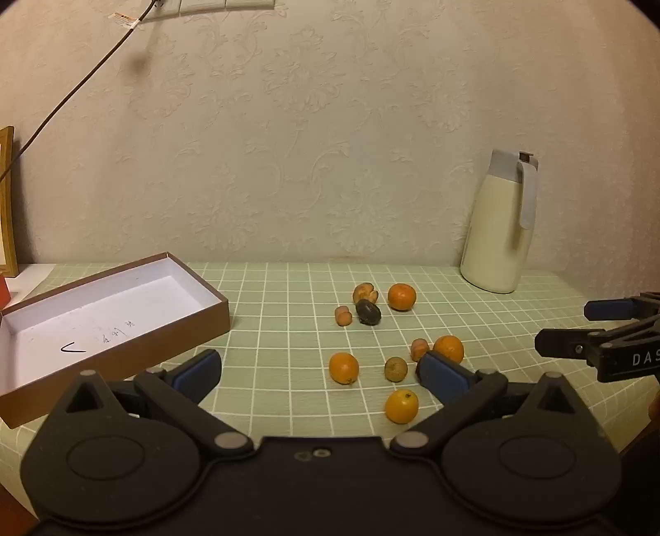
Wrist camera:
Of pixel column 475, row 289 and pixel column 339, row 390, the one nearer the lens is pixel column 339, row 390.
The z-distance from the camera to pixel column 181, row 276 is 0.46 m.
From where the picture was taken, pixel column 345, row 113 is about 0.49 m away.
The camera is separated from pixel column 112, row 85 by 0.39 m.
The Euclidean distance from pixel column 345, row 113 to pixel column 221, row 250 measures 0.35 m.
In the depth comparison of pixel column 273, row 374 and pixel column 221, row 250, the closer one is pixel column 273, row 374.
